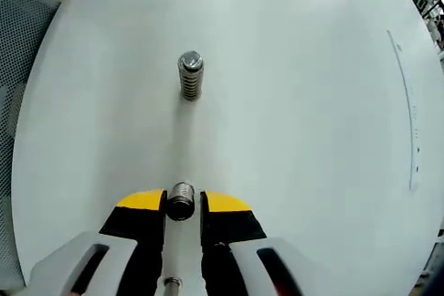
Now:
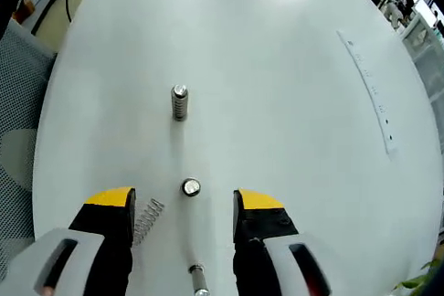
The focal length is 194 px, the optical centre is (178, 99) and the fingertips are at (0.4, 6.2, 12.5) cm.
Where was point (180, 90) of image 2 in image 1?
[192, 61]
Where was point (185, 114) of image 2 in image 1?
[198, 93]
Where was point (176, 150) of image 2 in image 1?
[179, 137]
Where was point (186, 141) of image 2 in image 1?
[196, 125]
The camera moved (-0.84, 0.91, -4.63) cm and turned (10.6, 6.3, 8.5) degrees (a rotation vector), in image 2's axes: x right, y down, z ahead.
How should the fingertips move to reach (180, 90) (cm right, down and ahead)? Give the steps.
Match in image 1: (192, 61)
Lens distortion: small
With the camera's turn undone = (192, 61) rotated by (-10.6, -6.3, -8.5) degrees = (168, 97)
Parallax in x = 168 - 180 = -12 px
Pixels from centre = 168 - 178 = -10 px
Depth = (focal length · move right - pixels from centre · move ahead) / parallax = (194 · (-0.84) - (-10) · (-4.63)) / (-12) = (-162.96 - 46.3) / (-12) = -209.26 / (-12) = 17.4 cm
Right of the camera = (x - centre x) · depth / focal length = (180 - 178) · 17.4 / 194 = 0.2 cm
Down from the camera = (y - centre y) · depth / focal length = (90 - 99) · 17.4 / 194 = -0.8 cm
Offset = (right, down, depth) - fingertips = (0.2, -0.8, 17.4) - (0.4, 6.2, 12.5) = (-0.2, -7.0, 4.9) cm
If I closed now, would that point be between the fingertips? no
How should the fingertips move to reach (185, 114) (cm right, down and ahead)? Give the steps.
Match in image 1: (198, 93)
Lens distortion: small
With the camera's turn undone = (198, 93) rotated by (-10.6, -6.3, -8.5) degrees = (178, 128)
Parallax in y = 128 - 114 = 14 px
Pixels from centre = 128 - 99 = 29 px
Depth = (focal length · move down - pixels from centre · move ahead) / parallax = (194 · 0.91 - 29 · (-4.63)) / 14 = (176.54 - (-134.27)) / 14 = 310.81 / 14 = 22.2 cm
Right of the camera = (x - centre x) · depth / focal length = (185 - 178) · 22.2 / 194 = 0.8 cm
Down from the camera = (y - centre y) · depth / focal length = (114 - 99) · 22.2 / 194 = 1.7 cm
Offset = (right, down, depth) - fingertips = (0.8, 1.7, 22.2) - (0.4, 6.2, 12.5) = (0.4, -4.5, 9.7) cm
If I closed now, would that point be between the fingertips? no
